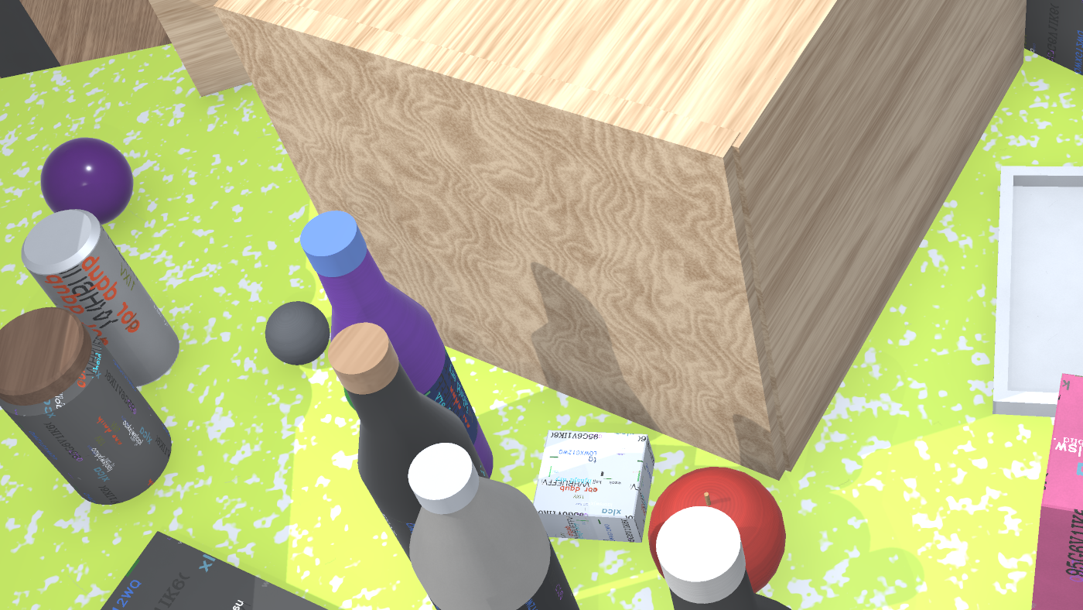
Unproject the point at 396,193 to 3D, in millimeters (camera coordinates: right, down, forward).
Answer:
(-84, -64, 863)

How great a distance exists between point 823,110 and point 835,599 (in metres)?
0.28

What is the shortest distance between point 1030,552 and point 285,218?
572 mm

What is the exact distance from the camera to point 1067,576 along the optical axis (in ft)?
2.10

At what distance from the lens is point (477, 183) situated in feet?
2.63

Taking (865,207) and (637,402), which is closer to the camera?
(865,207)

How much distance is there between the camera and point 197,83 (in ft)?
3.90

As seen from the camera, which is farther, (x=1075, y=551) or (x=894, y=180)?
(x=894, y=180)

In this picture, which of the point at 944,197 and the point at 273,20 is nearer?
the point at 273,20

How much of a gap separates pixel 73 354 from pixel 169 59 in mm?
431

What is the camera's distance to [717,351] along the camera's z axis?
2.629ft

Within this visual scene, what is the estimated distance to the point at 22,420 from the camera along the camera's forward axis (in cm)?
89.4

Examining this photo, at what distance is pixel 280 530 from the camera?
0.94m

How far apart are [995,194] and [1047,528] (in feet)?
1.33

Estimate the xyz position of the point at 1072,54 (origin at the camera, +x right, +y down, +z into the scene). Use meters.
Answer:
(0.360, -0.169, 1.013)

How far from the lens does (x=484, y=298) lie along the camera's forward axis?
907mm

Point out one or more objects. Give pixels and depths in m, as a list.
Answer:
- bottle (480, 539): 0.694 m
- can (100, 292): 0.954 m

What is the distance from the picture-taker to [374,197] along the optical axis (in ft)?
2.90
